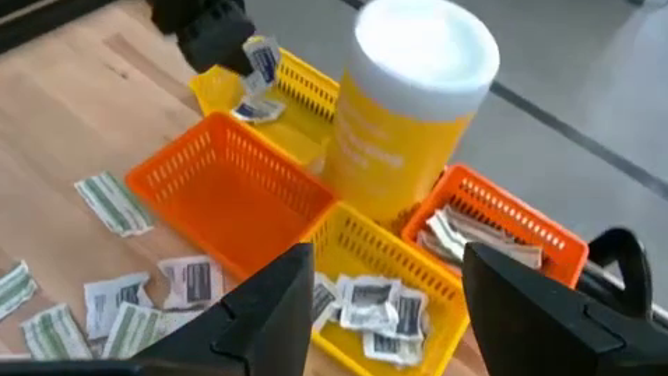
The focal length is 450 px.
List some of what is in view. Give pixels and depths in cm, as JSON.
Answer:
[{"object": "cup", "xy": [407, 97], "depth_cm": 29.0}, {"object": "orange basket", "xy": [225, 189], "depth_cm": 46.4}]

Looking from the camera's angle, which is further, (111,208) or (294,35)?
(294,35)

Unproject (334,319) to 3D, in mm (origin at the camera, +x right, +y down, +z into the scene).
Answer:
(1, 113, 390)

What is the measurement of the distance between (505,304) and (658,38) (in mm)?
2999

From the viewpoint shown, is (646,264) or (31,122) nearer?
(646,264)

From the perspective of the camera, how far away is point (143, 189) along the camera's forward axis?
0.408 meters

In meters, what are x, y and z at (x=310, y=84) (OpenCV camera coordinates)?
(-0.025, -0.116, 0.508)

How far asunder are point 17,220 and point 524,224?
478mm

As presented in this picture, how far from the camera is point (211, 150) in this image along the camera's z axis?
1.523 feet

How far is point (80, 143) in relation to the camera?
0.473m

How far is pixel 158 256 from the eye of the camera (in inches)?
16.52

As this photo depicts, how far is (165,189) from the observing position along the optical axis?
43.5 cm

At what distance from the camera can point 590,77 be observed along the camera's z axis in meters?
2.083

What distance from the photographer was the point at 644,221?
1.643 m

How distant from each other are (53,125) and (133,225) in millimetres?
154

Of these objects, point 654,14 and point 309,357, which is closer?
point 309,357

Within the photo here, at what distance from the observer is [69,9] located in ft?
1.840

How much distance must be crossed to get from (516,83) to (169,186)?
1875 mm
